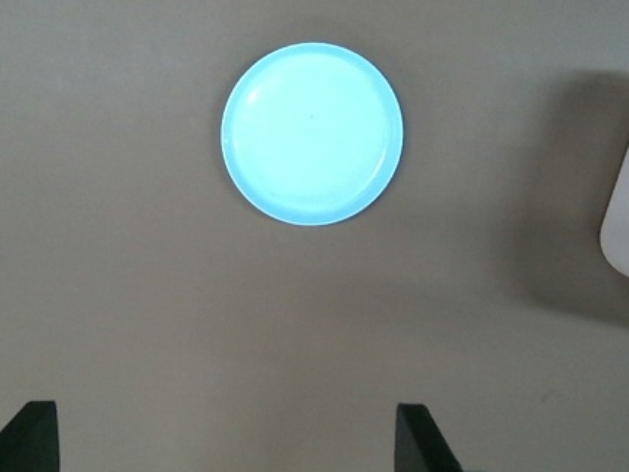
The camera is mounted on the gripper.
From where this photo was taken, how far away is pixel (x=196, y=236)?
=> ~61.7 cm
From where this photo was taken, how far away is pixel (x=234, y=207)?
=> ~61.4 cm
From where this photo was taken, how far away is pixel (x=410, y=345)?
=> ~65.3 cm
